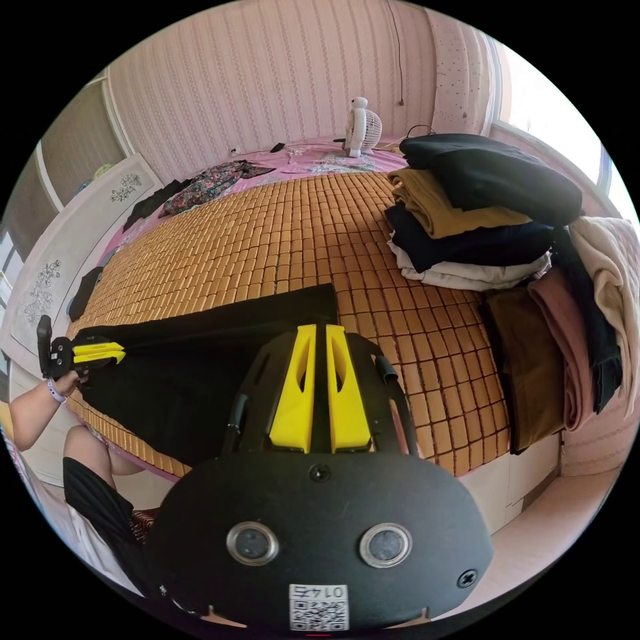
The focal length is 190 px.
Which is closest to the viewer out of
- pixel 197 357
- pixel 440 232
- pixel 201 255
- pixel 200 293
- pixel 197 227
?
pixel 440 232

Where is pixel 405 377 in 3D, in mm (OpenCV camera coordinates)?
(100, 61, 205)

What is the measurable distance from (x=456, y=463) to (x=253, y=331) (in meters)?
0.30

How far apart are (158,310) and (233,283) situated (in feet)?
0.66

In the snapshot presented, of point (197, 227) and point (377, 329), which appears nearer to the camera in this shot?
point (377, 329)

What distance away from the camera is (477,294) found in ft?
0.79

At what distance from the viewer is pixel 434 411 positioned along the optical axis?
0.18m

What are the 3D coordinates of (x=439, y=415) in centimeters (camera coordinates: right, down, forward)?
(13.7, 10.5, 17.8)

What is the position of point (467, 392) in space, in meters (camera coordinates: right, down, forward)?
(0.182, 0.083, 0.183)

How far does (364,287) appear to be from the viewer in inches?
10.62

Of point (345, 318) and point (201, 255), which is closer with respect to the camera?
point (345, 318)

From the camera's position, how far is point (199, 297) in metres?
0.31

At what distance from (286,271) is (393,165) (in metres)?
0.73

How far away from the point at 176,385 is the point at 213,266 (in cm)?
24.9

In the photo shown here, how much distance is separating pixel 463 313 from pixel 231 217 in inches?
23.27

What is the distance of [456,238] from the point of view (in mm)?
185

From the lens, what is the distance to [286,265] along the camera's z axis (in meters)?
0.31

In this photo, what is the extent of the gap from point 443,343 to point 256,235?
1.336 ft

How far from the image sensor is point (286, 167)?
0.63m

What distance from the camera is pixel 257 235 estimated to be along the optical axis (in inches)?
14.60

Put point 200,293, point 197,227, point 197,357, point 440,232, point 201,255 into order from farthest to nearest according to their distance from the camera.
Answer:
point 197,227
point 201,255
point 200,293
point 197,357
point 440,232

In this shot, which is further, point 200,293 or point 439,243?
point 200,293

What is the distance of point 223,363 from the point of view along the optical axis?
0.746ft
